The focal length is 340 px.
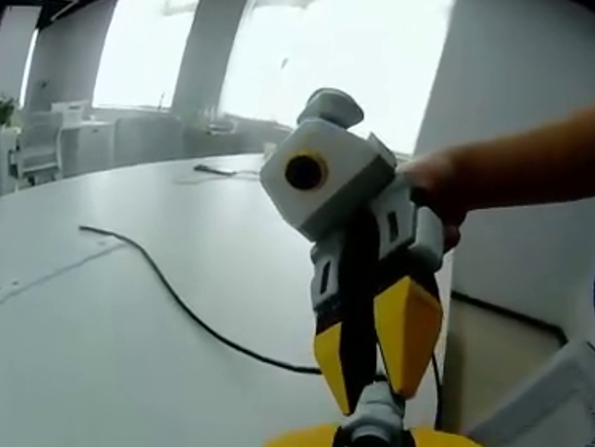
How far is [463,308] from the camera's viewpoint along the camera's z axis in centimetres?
229.8

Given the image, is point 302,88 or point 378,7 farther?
point 302,88

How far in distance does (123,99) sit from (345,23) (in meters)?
2.917

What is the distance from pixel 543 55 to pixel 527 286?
179.8cm

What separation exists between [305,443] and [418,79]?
2.610 metres

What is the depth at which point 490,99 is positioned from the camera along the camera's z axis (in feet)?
6.594

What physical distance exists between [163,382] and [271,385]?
0.383 feet

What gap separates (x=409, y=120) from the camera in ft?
7.722

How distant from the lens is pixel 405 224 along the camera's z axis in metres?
0.165

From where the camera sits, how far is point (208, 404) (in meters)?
0.286

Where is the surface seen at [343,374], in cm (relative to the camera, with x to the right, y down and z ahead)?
(1.9, 6.8, 14.0)

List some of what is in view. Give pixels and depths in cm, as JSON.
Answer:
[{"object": "gland", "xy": [370, 419], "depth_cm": 9.5}]

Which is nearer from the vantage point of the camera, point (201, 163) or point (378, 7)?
point (201, 163)

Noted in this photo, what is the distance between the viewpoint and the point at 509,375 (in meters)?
1.528

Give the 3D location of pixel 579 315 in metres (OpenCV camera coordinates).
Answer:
(2.048, 0.615, 1.768)

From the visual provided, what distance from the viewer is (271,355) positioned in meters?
0.373

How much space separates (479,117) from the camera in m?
2.075

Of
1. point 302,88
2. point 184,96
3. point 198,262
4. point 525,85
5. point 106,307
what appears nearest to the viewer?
point 106,307
